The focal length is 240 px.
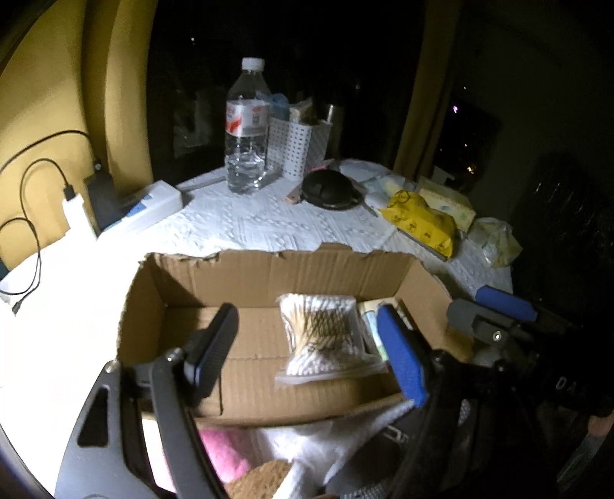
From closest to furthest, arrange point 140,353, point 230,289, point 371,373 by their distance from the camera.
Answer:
point 140,353
point 371,373
point 230,289

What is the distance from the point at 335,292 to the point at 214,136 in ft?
1.506

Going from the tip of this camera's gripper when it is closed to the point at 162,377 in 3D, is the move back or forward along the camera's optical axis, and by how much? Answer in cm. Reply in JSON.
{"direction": "back", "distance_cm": 7.2}

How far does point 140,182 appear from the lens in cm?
29.3

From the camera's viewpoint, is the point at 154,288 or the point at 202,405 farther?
the point at 154,288

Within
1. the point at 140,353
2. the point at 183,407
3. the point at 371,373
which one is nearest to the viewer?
the point at 183,407

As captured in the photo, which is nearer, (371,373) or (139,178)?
(371,373)

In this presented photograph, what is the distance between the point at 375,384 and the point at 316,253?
0.132 meters

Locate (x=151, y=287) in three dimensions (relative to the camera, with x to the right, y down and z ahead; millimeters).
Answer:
(-130, 33, 167)

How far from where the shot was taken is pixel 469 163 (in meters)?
1.323

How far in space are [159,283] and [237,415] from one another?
0.129 metres

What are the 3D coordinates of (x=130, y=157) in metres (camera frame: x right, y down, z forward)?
(-0.246, -0.127, 0.247)

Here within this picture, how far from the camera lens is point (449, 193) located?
1.265 feet

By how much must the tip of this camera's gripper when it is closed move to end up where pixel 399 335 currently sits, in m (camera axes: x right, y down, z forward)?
(0.040, 0.002, -0.043)

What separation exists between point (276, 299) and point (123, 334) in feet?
0.470

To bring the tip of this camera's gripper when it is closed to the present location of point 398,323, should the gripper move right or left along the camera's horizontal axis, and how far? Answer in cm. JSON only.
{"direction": "right", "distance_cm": 4.2}

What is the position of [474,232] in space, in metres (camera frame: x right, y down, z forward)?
(0.346, -0.031, 0.389)

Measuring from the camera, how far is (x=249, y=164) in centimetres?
35.2

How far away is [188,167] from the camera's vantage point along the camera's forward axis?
1.372ft

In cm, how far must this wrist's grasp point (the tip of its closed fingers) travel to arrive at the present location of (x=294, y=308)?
7.2

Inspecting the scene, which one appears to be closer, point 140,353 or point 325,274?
point 140,353

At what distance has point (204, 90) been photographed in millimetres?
361

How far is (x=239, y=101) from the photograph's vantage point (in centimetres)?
27.7

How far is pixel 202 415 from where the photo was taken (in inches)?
5.28

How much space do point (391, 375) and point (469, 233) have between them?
14.74 inches

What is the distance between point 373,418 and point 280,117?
0.453 metres

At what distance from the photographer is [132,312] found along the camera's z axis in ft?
0.433
